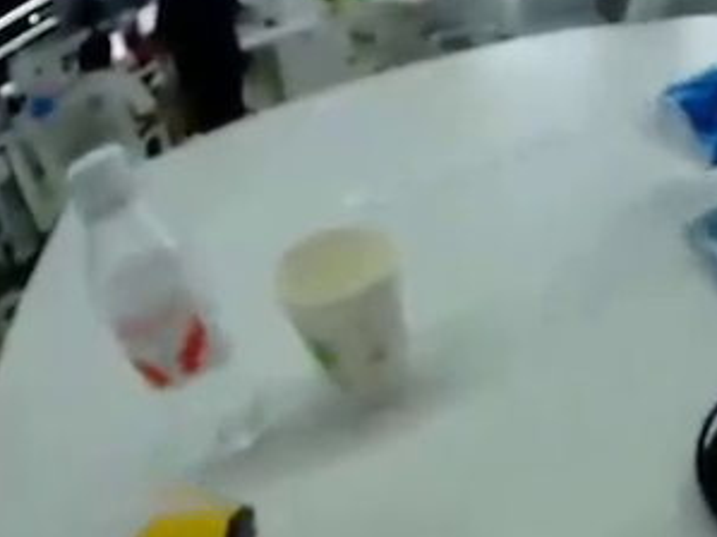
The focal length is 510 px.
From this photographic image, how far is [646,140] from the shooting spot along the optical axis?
0.474 m

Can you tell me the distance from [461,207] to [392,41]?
3011 mm

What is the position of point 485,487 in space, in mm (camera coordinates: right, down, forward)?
(54, 101, 213)

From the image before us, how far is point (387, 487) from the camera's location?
0.230m

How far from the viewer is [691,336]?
0.242 metres

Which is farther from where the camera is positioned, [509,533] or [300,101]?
[300,101]

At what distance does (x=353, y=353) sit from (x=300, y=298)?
0.040 meters

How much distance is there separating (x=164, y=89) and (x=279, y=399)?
266.5cm

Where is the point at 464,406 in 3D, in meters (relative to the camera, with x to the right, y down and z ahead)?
(0.054, 0.072, 0.257)

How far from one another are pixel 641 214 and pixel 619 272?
0.279ft

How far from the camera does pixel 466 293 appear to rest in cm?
33.6

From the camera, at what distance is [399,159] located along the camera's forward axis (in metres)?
0.575

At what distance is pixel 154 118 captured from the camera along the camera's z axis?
2406 mm

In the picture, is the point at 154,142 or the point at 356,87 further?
the point at 154,142

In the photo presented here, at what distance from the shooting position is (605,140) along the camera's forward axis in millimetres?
494

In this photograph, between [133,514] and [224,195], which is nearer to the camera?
[133,514]

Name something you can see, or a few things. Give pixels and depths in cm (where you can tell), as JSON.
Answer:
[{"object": "paper cup", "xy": [344, 308], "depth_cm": 23.8}, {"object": "clear water bottle", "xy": [145, 298]}, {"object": "white round table", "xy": [521, 188], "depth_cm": 44.1}]

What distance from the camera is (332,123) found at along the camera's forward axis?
780 mm
